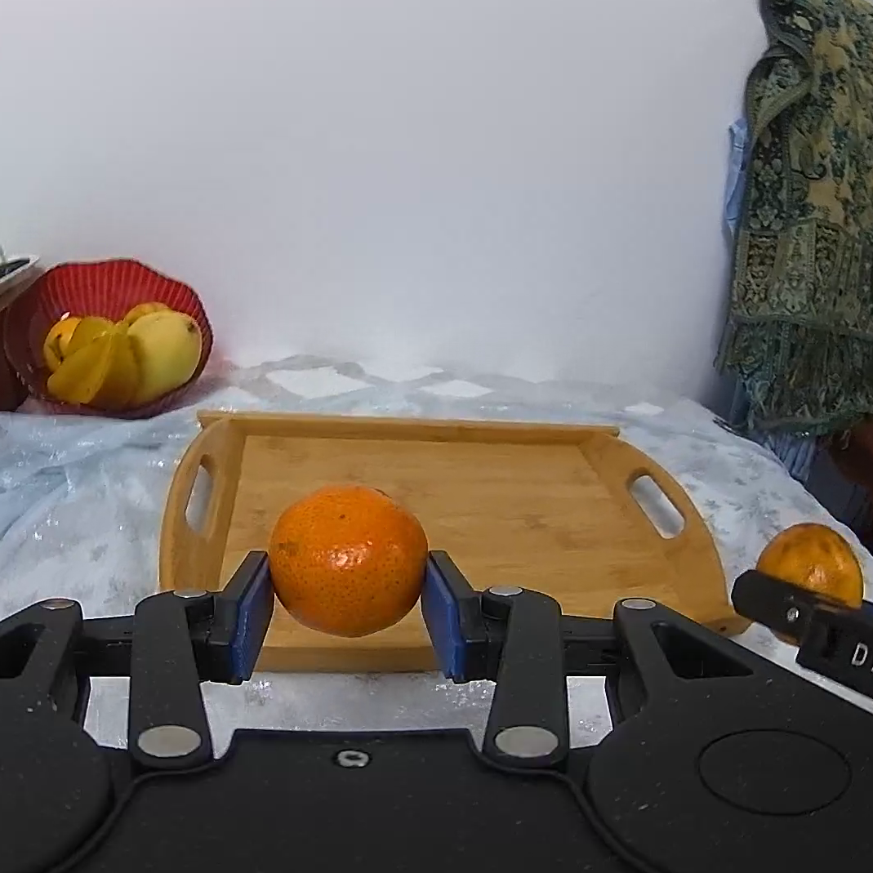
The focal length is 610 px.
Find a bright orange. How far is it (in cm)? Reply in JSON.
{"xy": [347, 553], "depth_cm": 13.0}
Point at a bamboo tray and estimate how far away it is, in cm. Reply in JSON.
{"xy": [528, 505], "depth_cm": 44.7}
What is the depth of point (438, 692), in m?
0.30
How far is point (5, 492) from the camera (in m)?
0.42
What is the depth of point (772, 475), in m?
0.55
